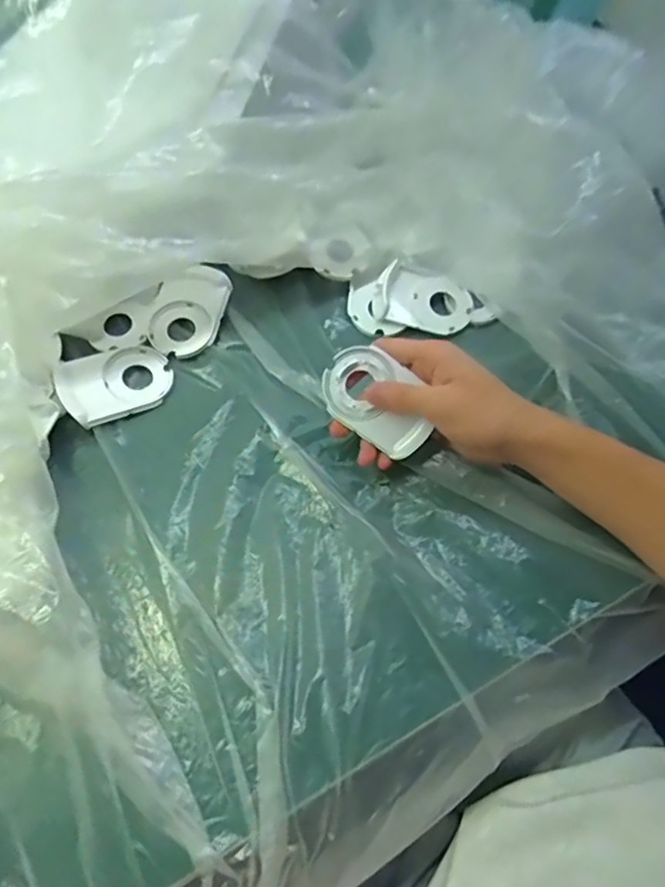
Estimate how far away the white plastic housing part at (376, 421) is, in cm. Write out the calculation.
Edge pixels: (333, 360), (432, 432)
Real size ~ 8.6 cm
Apparent size = sqrt((432 - 333)**2 + (432 - 360)**2) = 122 px
Focal length ~ 590 px
Depth = focal length * real size / apparent size = 590 * 8.6 / 122 = 41.6 cm
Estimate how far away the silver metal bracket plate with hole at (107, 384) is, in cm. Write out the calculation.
Edge pixels: (58, 398), (172, 370)
Real size ~ 9.2 cm
Apparent size = sqrt((172 - 58)**2 + (398 - 370)**2) = 117 px
Depth = focal length * real size / apparent size = 590 * 9.2 / 117 = 46.4 cm
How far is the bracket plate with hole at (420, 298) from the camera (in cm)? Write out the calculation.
Edge pixels: (378, 282), (472, 311)
Real size ~ 8.3 cm
Apparent size = sqrt((472 - 378)**2 + (311 - 282)**2) = 98 px
Depth = focal length * real size / apparent size = 590 * 8.3 / 98 = 50.0 cm
